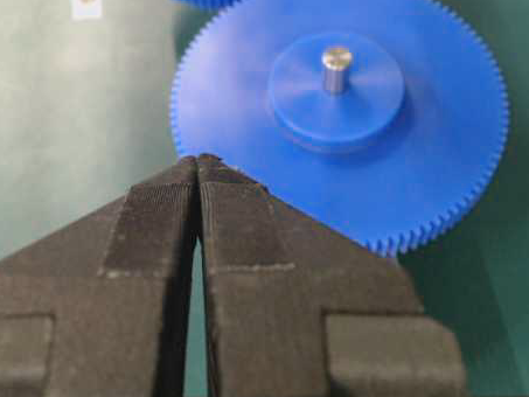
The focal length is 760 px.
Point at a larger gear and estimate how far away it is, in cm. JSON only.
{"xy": [388, 158], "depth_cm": 32.7}
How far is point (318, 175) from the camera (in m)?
0.33
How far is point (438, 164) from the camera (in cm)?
32.2
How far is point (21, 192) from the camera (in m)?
0.40
